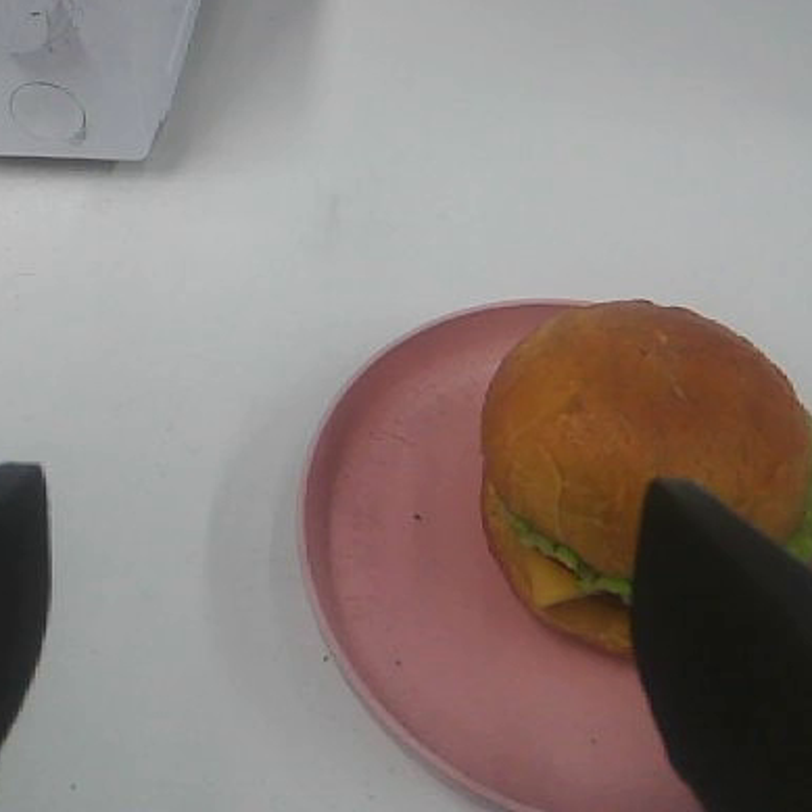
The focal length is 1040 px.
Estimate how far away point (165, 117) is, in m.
0.55
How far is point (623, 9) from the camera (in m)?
0.64
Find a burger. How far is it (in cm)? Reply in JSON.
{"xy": [646, 435], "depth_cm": 30.1}
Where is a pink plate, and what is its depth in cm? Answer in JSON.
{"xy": [395, 562], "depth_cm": 38.1}
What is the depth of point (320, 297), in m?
0.48
